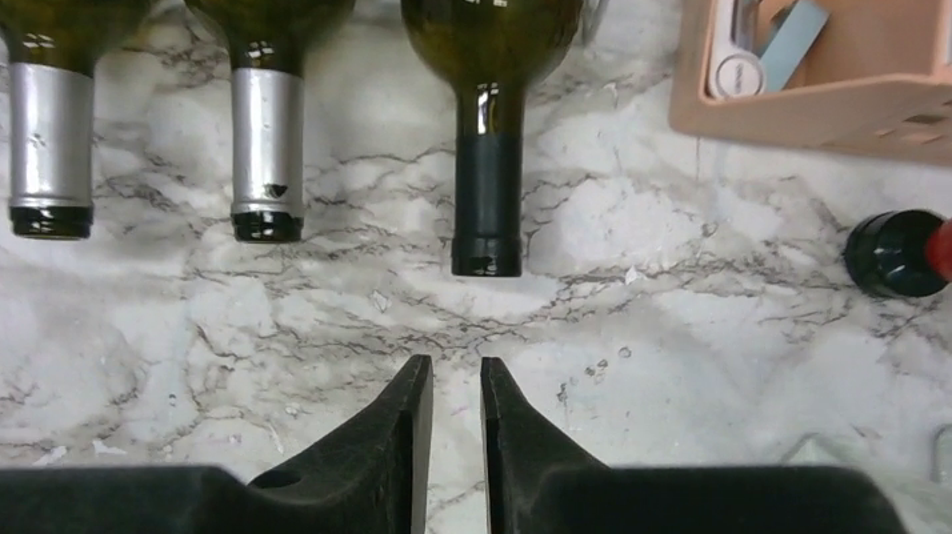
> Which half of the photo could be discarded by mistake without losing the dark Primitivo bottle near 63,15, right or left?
right
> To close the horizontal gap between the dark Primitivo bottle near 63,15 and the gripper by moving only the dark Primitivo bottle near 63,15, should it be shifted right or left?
right
